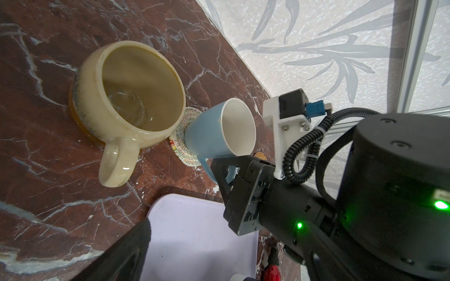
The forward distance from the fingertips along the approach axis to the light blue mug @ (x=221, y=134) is 12.2 cm.
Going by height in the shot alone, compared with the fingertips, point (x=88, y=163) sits higher.
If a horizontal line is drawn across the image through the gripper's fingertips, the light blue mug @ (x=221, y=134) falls above it.
